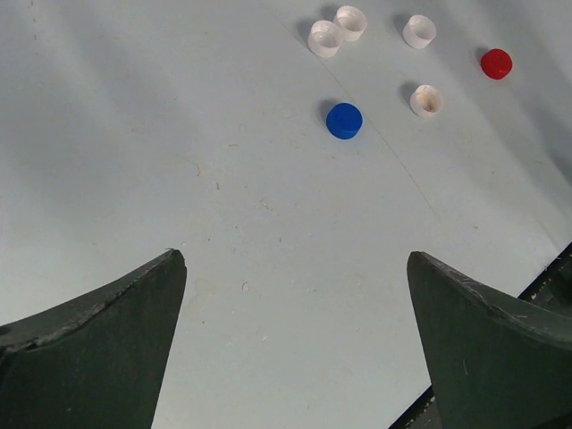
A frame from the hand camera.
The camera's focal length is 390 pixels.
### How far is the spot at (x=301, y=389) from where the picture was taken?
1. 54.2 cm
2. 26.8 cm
2

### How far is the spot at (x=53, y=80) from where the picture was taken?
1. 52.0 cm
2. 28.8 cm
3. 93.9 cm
2

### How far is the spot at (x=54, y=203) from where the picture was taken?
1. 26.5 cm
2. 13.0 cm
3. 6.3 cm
1

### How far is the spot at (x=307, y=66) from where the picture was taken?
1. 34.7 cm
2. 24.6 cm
1

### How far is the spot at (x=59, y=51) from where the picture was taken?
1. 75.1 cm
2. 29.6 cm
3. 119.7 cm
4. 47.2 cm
2

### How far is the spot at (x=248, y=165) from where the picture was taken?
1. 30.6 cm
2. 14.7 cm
1

